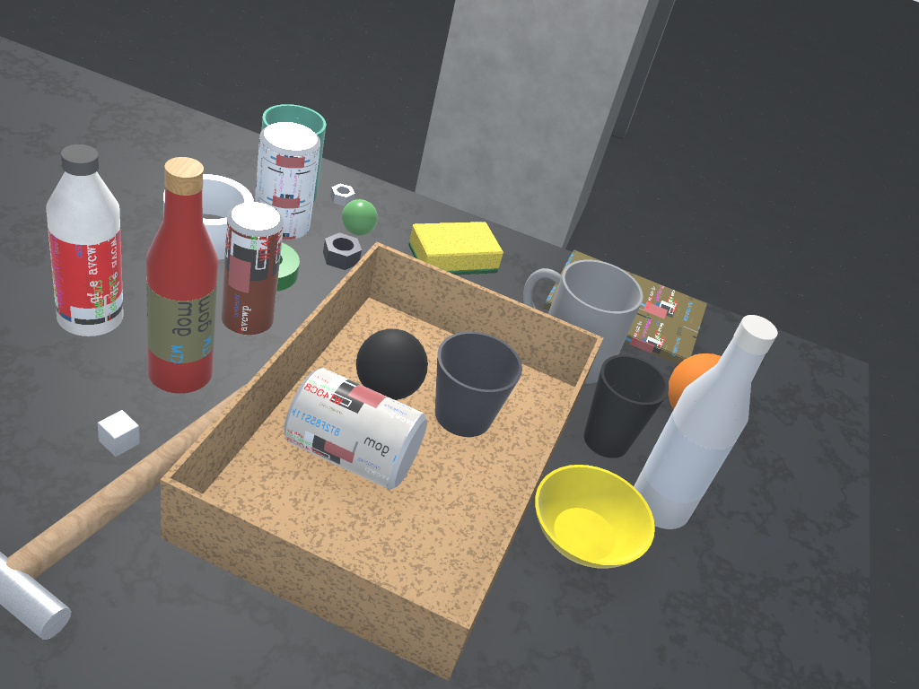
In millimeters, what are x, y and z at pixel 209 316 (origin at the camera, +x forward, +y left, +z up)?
(844, 224, 25)

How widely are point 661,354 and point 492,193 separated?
1192mm

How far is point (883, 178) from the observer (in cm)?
310.8

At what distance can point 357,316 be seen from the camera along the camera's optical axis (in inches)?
39.99

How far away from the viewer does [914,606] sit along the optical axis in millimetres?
1771

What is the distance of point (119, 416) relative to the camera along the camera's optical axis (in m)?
0.820

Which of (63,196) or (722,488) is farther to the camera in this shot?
(722,488)

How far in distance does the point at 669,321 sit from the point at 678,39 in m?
2.830

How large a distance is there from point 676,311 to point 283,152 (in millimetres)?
495

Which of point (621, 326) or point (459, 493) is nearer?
point (459, 493)

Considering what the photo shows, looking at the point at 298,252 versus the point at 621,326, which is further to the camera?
the point at 298,252

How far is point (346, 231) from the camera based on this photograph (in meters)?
1.129

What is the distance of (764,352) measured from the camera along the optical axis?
76.0 cm

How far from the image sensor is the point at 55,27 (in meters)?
2.696

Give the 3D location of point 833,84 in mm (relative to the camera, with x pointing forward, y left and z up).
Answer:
(3623, -1440, 1001)

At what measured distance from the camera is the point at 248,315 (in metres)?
0.939

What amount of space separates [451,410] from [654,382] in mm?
203
